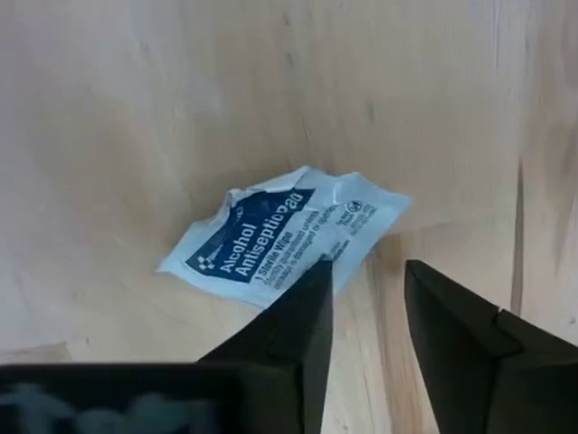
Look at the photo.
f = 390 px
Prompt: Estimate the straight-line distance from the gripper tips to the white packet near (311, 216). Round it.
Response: 3cm

